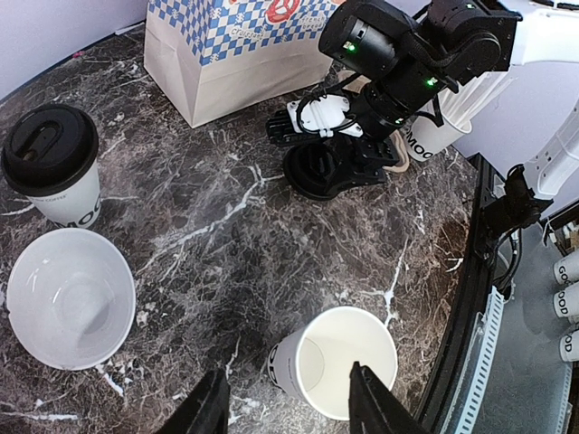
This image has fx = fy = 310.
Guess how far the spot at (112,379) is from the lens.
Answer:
9.2 inches
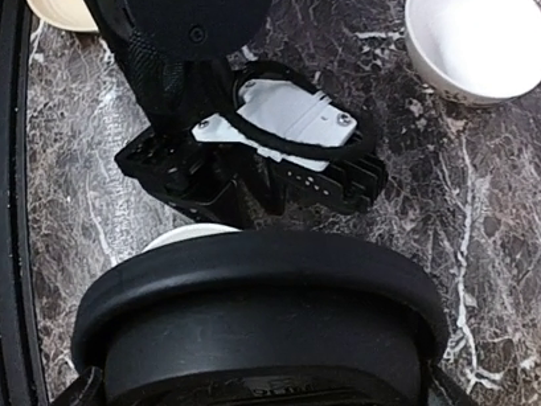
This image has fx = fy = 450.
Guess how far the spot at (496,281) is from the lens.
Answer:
12.4 inches
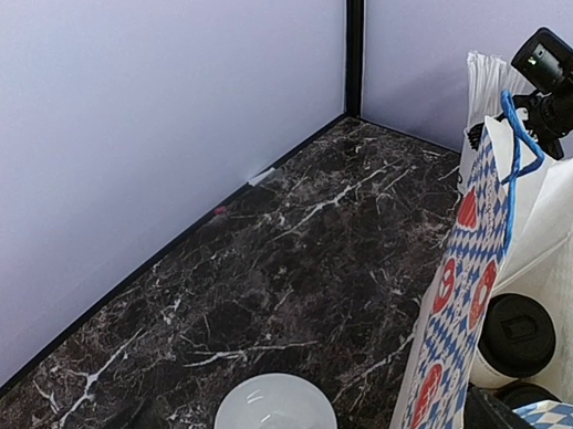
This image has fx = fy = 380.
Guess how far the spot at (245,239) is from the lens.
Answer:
23.4 inches
